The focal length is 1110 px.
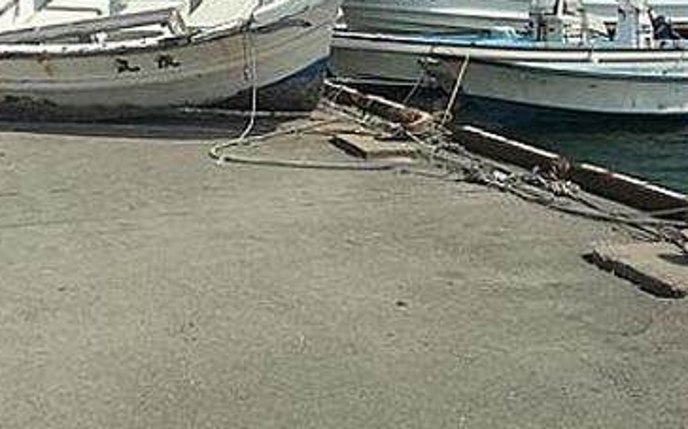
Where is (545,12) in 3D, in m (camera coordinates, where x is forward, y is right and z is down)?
(18.70, 3.36, -3.40)

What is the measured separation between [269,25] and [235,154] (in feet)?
4.86

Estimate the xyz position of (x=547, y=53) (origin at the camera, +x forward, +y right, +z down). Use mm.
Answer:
(16286, 2946, -2352)

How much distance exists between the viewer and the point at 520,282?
5.97 metres

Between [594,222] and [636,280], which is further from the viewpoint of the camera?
[594,222]

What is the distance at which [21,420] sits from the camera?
4.16m

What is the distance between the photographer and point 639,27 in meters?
18.3

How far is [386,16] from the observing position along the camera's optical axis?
23038mm

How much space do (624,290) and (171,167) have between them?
462 cm

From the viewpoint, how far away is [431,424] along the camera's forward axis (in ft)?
13.7

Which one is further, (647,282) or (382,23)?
(382,23)

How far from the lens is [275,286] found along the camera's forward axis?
5.88 metres

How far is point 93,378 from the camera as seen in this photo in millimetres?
4566

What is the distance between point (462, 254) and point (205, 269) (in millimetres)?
1491

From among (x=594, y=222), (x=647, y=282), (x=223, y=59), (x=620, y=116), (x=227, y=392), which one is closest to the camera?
(x=227, y=392)

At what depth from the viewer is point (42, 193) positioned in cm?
830

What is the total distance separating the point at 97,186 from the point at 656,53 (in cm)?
1044

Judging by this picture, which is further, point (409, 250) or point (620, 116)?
point (620, 116)

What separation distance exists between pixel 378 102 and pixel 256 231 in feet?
19.5

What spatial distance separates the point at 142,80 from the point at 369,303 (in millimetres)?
6233

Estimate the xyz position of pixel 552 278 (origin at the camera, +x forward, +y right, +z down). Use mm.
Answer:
(6027, 1101, 334)

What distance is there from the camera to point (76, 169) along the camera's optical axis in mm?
9298

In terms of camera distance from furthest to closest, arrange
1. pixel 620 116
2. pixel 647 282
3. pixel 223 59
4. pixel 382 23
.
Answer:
pixel 382 23, pixel 620 116, pixel 223 59, pixel 647 282
